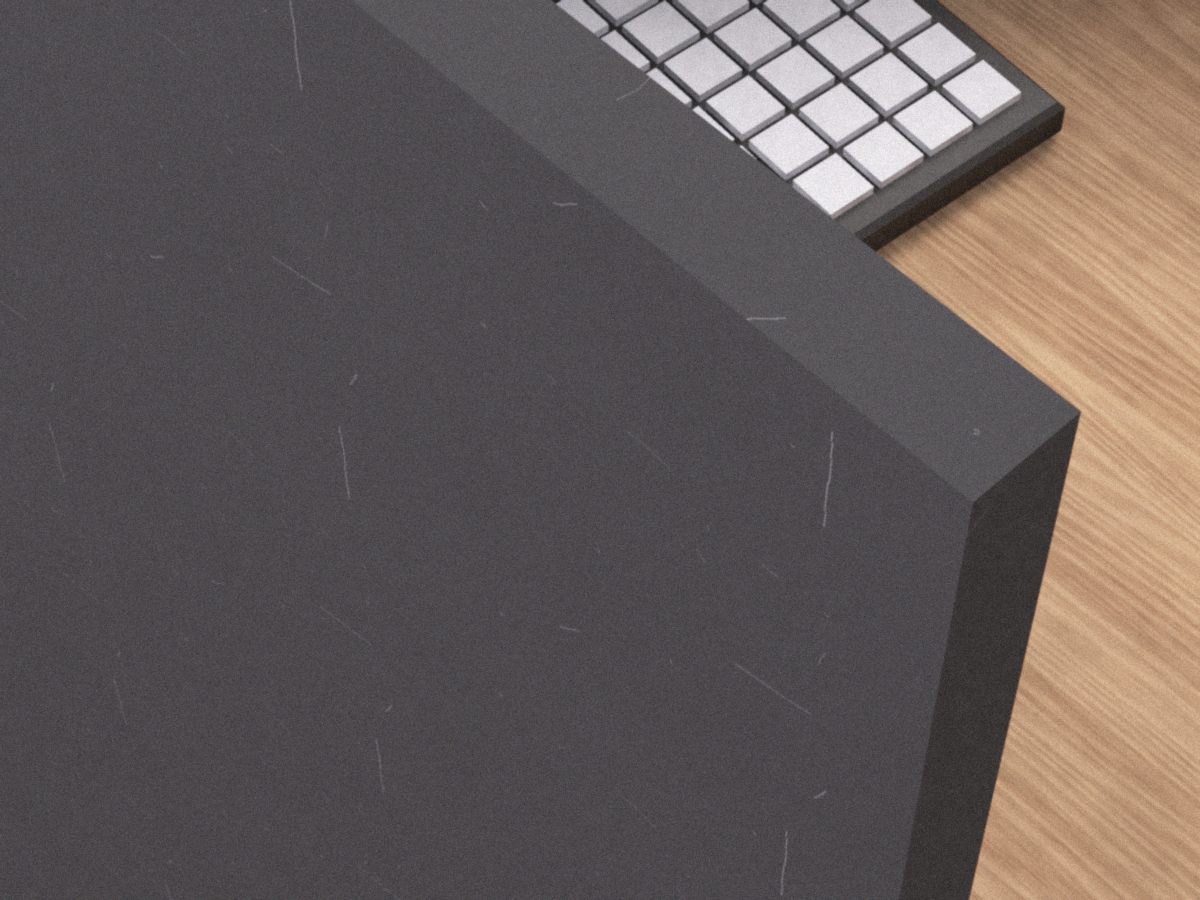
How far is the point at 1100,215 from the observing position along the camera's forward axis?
0.85 m

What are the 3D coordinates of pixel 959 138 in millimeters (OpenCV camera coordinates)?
(103, -89, 849)

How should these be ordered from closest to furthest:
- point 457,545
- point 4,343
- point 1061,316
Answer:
1. point 457,545
2. point 4,343
3. point 1061,316

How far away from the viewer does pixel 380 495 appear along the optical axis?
0.52 m

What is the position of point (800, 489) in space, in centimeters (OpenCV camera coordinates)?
(2.7, 0.5, 39.5)

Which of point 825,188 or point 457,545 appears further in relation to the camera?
point 825,188

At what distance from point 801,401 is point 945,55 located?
1.643ft

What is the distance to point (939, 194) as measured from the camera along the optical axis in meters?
0.84

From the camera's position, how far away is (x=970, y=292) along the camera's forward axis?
835 millimetres

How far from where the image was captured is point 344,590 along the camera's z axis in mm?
560

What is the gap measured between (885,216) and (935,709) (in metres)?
0.44

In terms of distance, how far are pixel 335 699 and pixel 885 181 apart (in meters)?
0.30

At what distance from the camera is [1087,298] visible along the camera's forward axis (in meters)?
0.83

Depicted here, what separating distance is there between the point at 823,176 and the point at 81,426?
281 millimetres

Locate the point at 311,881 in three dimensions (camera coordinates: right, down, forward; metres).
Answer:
(-0.068, 0.102, 0.703)

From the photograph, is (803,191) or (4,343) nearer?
(4,343)

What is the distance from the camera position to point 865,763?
0.43 m

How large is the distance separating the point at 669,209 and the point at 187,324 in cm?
17.2

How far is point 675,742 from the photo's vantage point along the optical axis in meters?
0.48

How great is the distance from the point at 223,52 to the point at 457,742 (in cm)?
16.1

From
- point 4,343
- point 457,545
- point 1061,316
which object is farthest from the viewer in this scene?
point 1061,316

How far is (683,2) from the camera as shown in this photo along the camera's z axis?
876 mm
